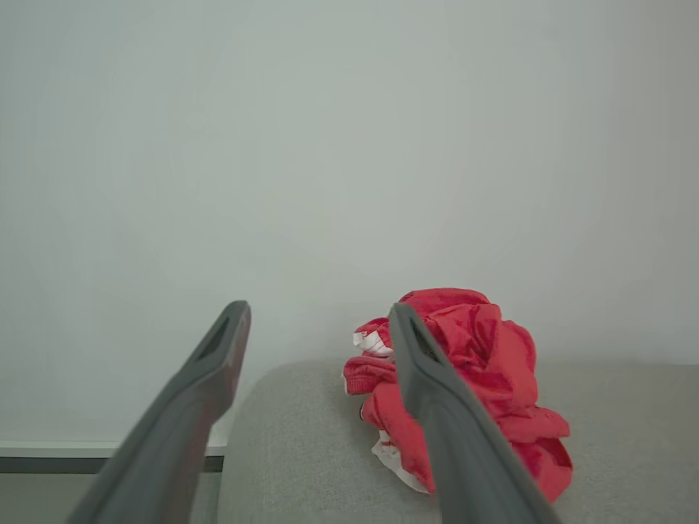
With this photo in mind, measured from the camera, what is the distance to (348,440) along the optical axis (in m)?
0.33

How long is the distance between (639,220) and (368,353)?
674 millimetres

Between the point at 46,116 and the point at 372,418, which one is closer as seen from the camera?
the point at 372,418

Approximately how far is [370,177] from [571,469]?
432mm

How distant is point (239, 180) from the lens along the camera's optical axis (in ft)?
1.68

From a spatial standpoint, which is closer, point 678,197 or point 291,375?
point 291,375

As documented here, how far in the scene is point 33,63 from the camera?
41.1 cm

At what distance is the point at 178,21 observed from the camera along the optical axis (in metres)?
0.44

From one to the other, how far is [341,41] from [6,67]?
0.42 metres

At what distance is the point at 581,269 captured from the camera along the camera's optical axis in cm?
70.5

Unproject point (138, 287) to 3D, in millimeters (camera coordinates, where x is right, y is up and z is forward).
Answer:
(-321, -37, 514)

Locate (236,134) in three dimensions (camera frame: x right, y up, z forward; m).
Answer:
(-0.158, 0.177, 0.493)

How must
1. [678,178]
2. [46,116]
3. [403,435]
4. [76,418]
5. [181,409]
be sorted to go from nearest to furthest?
[181,409] < [403,435] < [46,116] < [76,418] < [678,178]

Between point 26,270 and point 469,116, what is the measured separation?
692 mm

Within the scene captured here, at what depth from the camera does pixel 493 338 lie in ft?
1.02

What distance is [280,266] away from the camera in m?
0.56

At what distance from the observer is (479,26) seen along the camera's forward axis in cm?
53.1

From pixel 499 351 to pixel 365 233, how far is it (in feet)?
1.07

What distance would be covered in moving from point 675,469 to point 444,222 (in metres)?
0.42

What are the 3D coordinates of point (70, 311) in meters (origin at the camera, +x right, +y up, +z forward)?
(-0.425, -0.074, 0.498)

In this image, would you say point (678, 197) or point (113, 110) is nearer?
point (113, 110)

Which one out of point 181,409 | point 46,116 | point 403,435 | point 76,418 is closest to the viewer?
point 181,409

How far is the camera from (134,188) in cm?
47.8
